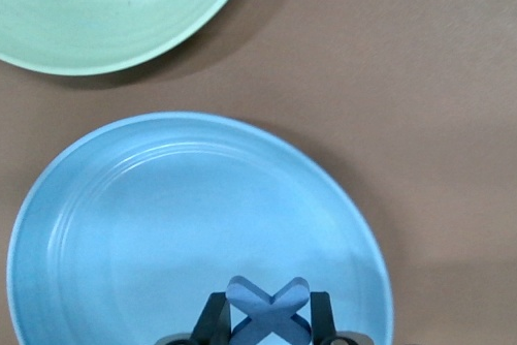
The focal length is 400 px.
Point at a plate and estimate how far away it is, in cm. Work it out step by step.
Position in the image: (165, 206)
Opposite edges: (9, 253), (367, 227)
Size in pixels = sqrt((367 - 9)**2 + (253 - 227)**2) = 359 px
Real size ~ 18.6 cm
Distance = focal length * real size / size in pixels = 400 * 18.6 / 359 = 20.7 cm
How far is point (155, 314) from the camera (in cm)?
23.2
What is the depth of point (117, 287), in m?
0.231
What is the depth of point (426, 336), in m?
0.215
